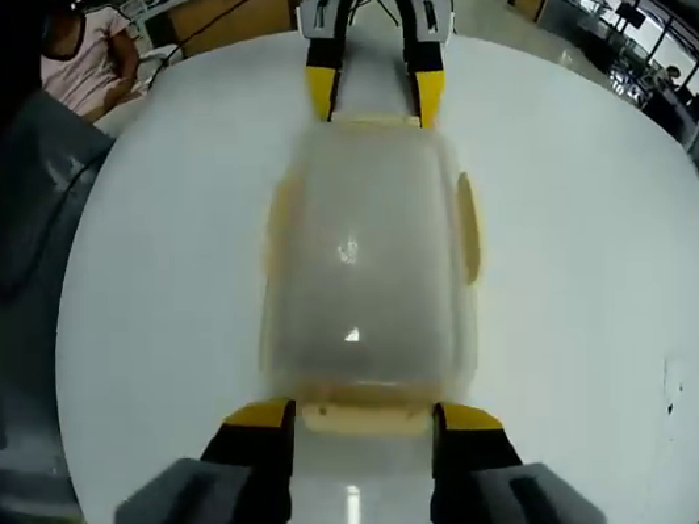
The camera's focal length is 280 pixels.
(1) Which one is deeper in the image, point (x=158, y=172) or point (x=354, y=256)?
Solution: Between point (x=354, y=256) and point (x=158, y=172), the greater distance from the camera belongs to point (x=158, y=172).
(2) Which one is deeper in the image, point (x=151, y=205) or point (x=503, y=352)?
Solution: Between point (x=503, y=352) and point (x=151, y=205), the greater distance from the camera belongs to point (x=151, y=205).
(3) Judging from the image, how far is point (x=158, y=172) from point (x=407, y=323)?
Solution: The 3D distance between point (x=158, y=172) and point (x=407, y=323) comes to 22.7 centimetres.
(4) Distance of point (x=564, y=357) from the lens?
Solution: In camera coordinates, point (x=564, y=357) has a depth of 12.6 centimetres.
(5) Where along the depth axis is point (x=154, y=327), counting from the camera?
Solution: As far as I can tell, point (x=154, y=327) is 14.1 centimetres from the camera.
